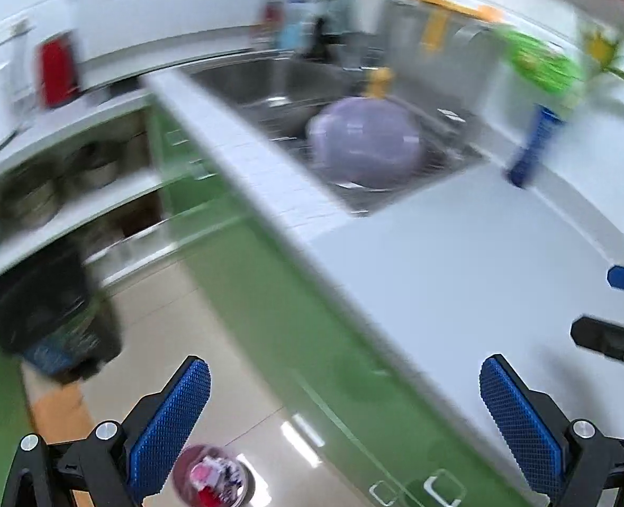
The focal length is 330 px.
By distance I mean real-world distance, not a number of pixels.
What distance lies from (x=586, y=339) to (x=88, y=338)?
121.4cm

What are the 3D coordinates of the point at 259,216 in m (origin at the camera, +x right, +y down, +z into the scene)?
(-0.070, -0.050, 0.428)

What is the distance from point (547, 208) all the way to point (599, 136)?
201mm

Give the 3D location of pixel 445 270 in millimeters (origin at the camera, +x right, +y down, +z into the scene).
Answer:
(166, 21, 382)

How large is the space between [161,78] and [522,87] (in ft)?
2.916

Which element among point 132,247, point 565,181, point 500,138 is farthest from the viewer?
point 132,247

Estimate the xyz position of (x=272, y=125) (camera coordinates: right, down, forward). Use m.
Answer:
(-0.079, -0.245, 0.586)

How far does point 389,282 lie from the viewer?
359 millimetres

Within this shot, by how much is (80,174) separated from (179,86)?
59.4 centimetres

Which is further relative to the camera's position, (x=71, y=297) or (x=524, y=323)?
(x=71, y=297)

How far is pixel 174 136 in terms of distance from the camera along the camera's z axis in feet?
2.148

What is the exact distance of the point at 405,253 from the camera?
0.392 m

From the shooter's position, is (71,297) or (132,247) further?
(132,247)

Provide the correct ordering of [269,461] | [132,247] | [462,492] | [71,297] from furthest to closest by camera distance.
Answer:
[132,247], [269,461], [71,297], [462,492]

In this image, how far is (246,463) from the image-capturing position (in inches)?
34.50

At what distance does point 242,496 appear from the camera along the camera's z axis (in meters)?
0.734

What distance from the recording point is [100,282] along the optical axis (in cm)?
114.1

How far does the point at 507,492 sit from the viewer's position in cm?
23.7

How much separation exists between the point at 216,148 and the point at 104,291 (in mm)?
1038

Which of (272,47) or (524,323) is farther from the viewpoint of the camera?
(272,47)

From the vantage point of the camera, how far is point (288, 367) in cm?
70.6

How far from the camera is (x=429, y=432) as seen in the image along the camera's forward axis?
0.321m

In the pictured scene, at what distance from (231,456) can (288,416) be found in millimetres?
288
